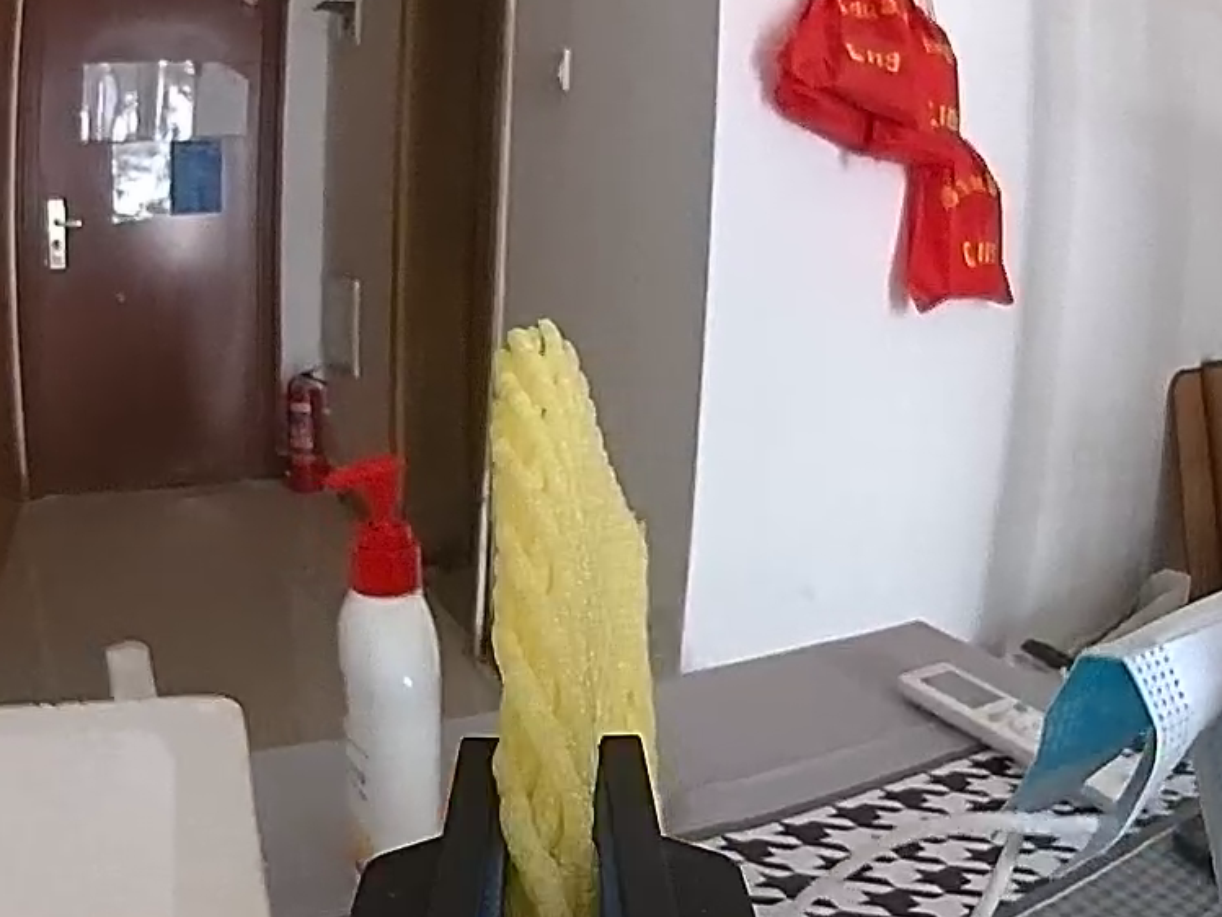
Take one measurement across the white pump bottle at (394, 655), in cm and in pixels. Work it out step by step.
Real size ≈ 3.9 cm
Edges: (340, 659), (439, 652)
Size in pixels = √((439 - 340)² + (659 - 652)²) = 99 px
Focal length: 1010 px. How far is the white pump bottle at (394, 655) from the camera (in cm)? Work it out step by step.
Depth = focal length × real size / size in pixels = 1010 × 3.9 / 99 = 39.8 cm
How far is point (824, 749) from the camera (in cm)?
56.2
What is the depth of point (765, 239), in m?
1.46
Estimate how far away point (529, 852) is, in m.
0.10
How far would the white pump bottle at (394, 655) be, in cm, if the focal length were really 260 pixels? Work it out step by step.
Depth = focal length × real size / size in pixels = 260 × 3.9 / 99 = 10.2 cm
